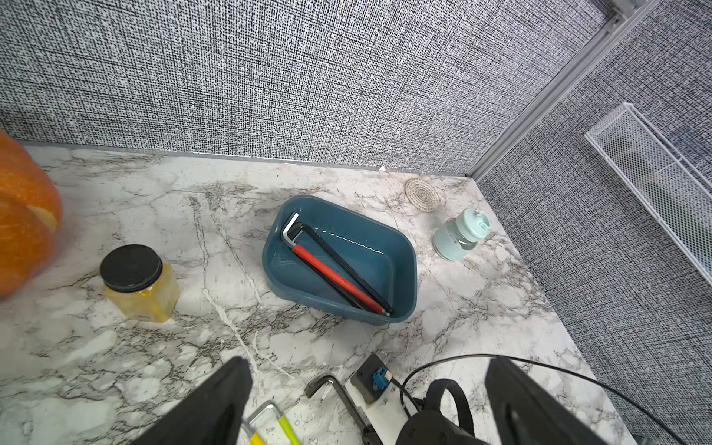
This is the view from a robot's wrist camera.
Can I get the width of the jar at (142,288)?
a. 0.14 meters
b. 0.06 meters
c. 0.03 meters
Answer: b
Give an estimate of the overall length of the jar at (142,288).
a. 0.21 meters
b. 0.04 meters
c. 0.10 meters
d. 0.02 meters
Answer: c
